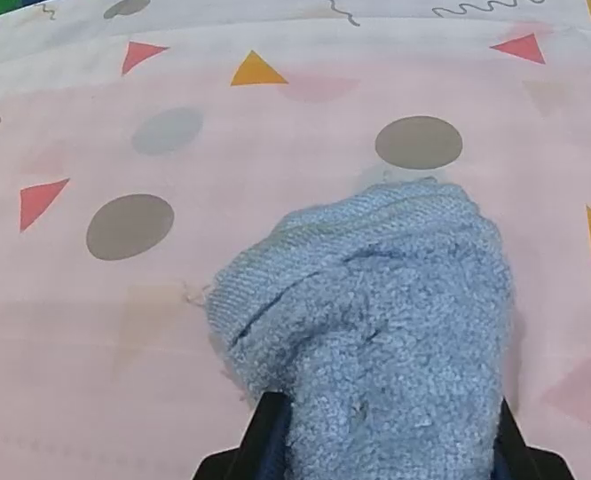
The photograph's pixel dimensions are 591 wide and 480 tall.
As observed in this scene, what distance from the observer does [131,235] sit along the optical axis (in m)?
0.175

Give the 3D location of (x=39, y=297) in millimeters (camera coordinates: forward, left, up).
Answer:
(163, 84, -18)

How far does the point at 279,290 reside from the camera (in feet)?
0.390

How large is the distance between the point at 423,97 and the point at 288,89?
56 millimetres

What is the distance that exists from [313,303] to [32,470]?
89 mm

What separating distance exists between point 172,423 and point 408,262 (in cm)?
7.0

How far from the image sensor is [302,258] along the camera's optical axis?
12.0 centimetres

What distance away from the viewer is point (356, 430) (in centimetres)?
9.6

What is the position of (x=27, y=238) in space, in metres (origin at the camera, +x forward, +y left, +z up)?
(0.184, 0.100, 0.001)

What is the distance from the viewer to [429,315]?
10.6 cm

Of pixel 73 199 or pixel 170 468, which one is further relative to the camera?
pixel 73 199

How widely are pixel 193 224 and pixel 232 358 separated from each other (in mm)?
61

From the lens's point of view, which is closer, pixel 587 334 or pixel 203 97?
pixel 587 334

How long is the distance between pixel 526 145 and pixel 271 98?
0.102 m

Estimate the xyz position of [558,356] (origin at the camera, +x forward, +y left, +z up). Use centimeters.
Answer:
(12.2, -6.5, -2.9)

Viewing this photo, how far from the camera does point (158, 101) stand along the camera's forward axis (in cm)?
23.0

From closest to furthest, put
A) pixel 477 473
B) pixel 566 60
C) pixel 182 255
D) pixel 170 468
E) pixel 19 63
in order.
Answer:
pixel 477 473
pixel 170 468
pixel 182 255
pixel 566 60
pixel 19 63

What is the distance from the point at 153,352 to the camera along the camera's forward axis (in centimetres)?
14.3

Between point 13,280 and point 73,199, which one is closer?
point 13,280

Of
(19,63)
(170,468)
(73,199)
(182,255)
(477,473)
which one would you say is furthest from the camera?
(19,63)

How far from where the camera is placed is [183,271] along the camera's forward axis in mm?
161

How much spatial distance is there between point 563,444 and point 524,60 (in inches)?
6.78

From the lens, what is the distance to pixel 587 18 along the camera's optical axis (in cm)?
24.4
